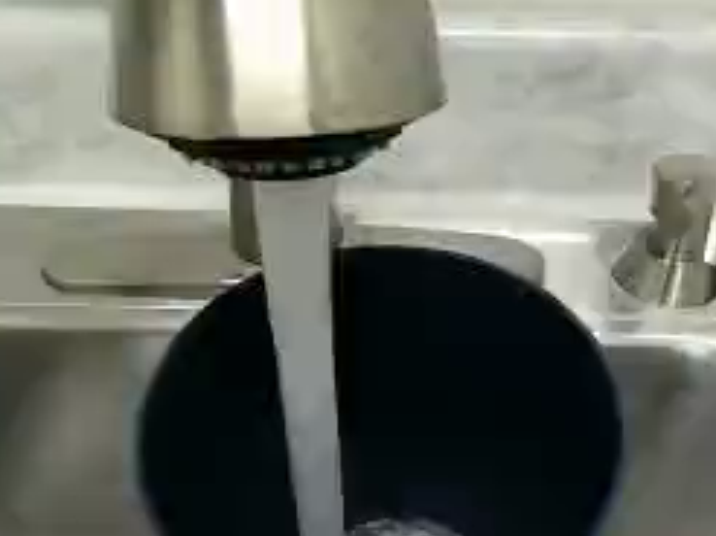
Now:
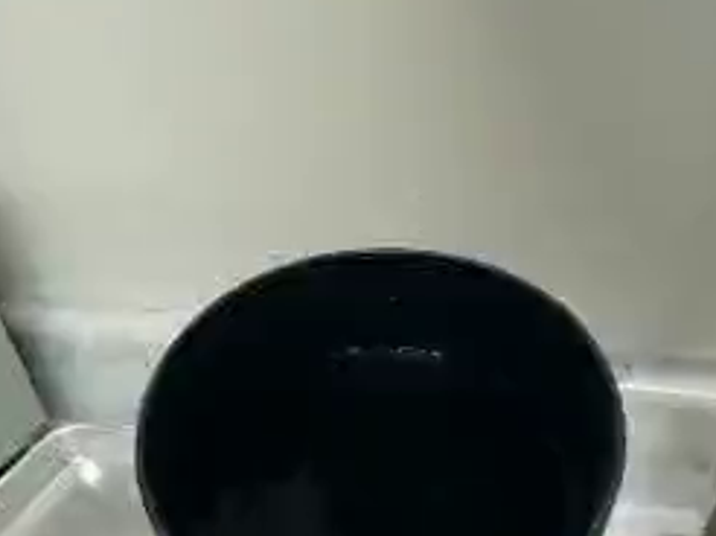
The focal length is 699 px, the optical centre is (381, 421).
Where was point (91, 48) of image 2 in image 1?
out of view
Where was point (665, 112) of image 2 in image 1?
out of view
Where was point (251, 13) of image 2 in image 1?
out of view
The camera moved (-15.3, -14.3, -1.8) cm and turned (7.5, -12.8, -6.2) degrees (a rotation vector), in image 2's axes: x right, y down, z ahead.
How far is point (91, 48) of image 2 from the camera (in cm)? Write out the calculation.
Match in image 1: out of view, so can't triangulate
Depth ≈ 41.1 cm
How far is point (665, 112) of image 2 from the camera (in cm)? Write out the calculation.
Match in image 1: out of view, so can't triangulate
Depth ≈ 34.8 cm
